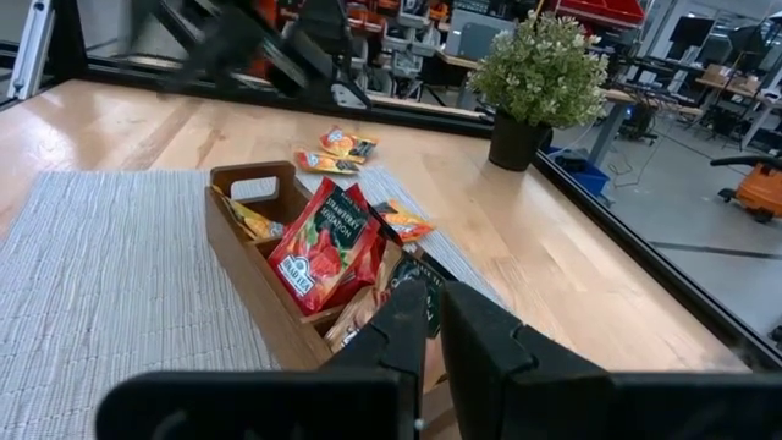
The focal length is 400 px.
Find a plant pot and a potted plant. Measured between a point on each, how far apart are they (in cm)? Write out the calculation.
Plant pot: at (519, 138), depth ≈ 58.7 cm
Potted plant: at (539, 77), depth ≈ 51.3 cm
Gap across the image ≈ 6.4 cm
Depth gap = 58.7 − 51.3 = 7.4 cm
Straight-line distance = √(gap across the image² + depth gap²) = √(6.4² + 7.4²) = 9.8 cm
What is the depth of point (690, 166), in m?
3.893
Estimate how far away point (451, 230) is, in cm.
43.2
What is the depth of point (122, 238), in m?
0.312
